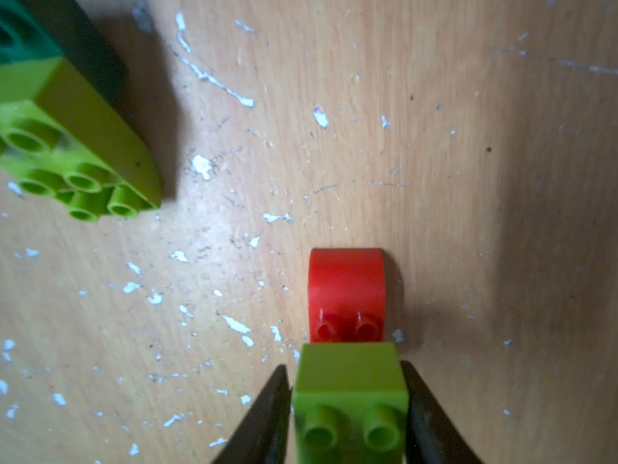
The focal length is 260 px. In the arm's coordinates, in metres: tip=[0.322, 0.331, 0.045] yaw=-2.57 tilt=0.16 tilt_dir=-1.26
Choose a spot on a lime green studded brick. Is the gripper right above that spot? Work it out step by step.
Lime green studded brick: at (40, 124)
Going straight down, the gripper lands at: (339, 377)
Gap right in the image ≈ -0.081 m
Gap up in the image ≈ 0.081 m
Image right, in the arm's axes = (cos(yaw), sin(yaw)) = (cos(-2.57), sin(-2.57)) = (-0.841, -0.541)
Image up, in the arm's axes = (-sin(yaw), cos(yaw)) = (0.541, -0.841)
Move = gap right × image right + gap up × image up = -0.081 × (-0.841, -0.541) + 0.081 × (0.541, -0.841) = (0.112, -0.024) m
Target = tip + move = (0.322, 0.331) + (0.112, -0.024) = (0.434, 0.307) m
Length of the move = √(0.112² + (-0.024)²) = 0.115 m
Lined up (within 0.02 m)? 0.115 ≥ 0.02, so no
